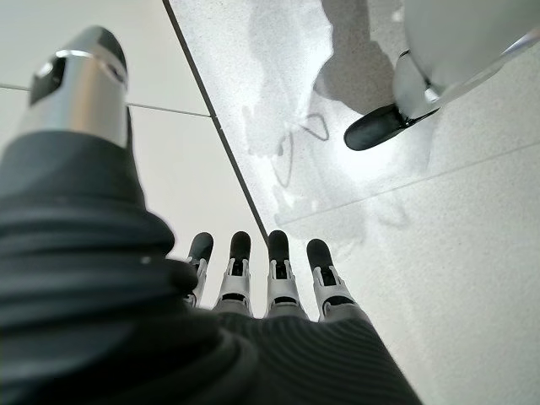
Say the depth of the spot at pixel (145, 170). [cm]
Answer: It's 31.1 centimeters away.
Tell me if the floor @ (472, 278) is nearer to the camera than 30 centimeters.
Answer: no
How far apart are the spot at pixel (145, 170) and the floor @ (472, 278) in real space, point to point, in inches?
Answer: The distance is about 26.7 inches.
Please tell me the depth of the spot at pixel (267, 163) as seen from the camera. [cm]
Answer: I'd say 62.1 centimeters.
